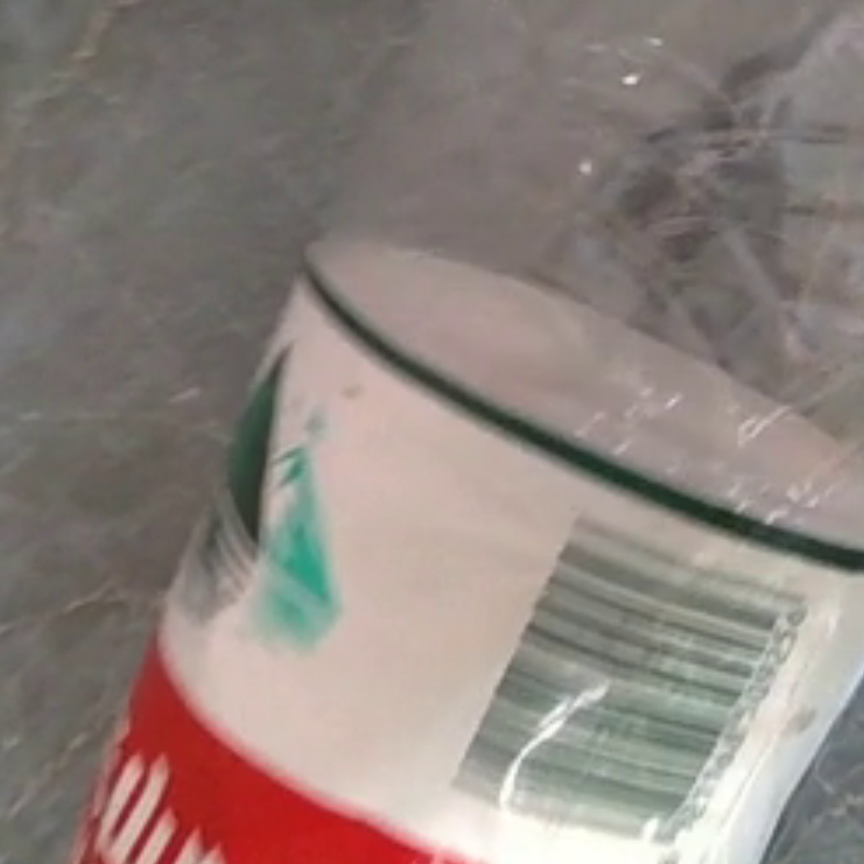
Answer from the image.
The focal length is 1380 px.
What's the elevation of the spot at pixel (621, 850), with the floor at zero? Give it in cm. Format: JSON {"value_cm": 5.8}
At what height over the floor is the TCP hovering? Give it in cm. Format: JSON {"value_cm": 7.8}
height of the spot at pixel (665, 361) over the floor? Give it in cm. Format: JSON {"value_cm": 5.8}
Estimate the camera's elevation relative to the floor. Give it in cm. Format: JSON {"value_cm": 16.6}
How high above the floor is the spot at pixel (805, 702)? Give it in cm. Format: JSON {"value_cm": 5.4}
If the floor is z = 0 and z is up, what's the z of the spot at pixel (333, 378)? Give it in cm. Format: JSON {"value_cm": 5.2}
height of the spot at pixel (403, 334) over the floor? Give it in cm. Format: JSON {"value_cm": 5.4}
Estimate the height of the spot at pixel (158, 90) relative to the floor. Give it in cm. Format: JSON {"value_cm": 0.0}
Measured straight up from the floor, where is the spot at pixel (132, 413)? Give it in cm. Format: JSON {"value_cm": 0.0}
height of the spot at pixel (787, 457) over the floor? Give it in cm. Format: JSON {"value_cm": 5.5}
